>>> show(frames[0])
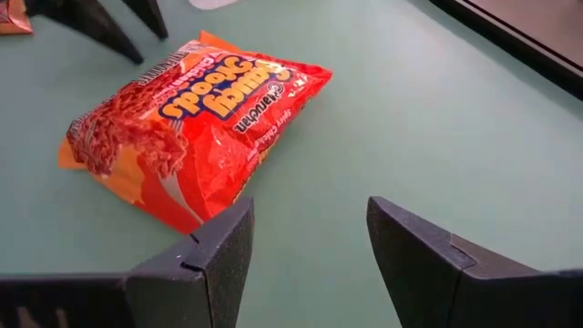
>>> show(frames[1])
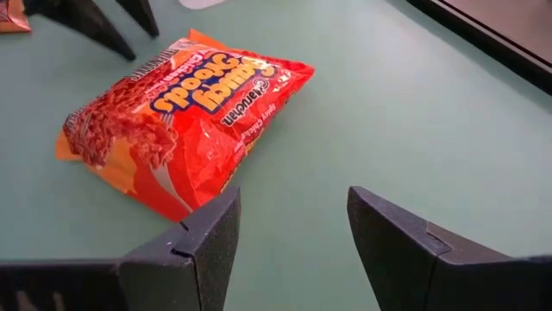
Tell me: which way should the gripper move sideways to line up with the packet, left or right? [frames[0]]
left
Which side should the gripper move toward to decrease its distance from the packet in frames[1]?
left
